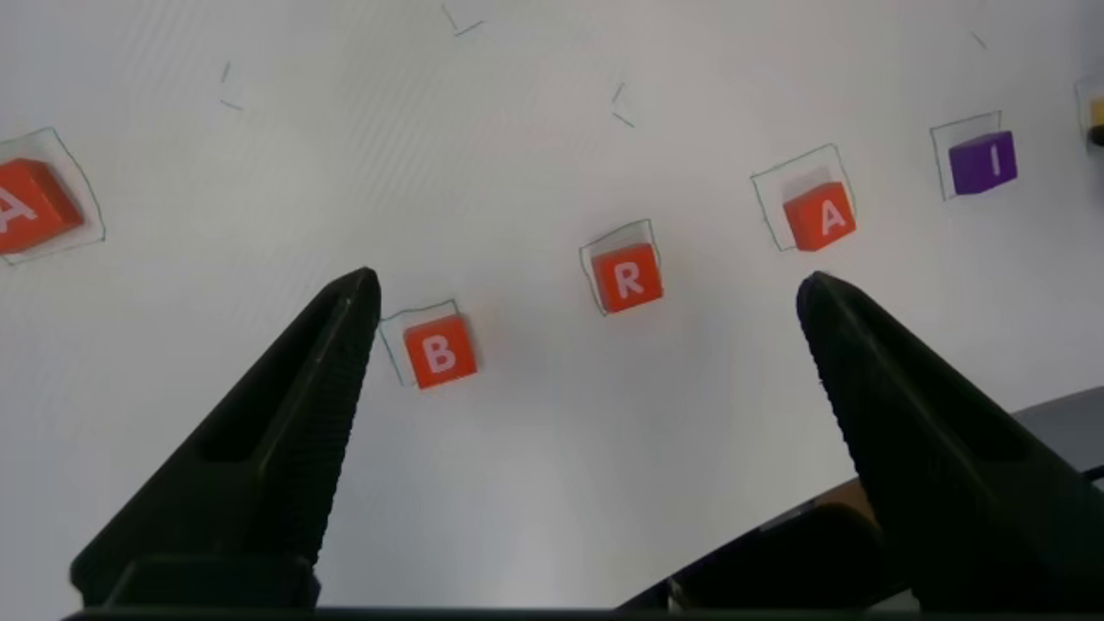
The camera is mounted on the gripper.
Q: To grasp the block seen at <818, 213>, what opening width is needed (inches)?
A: Somewhere near 1.3 in.
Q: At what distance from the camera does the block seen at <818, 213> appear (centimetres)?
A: 30.3 cm or so.
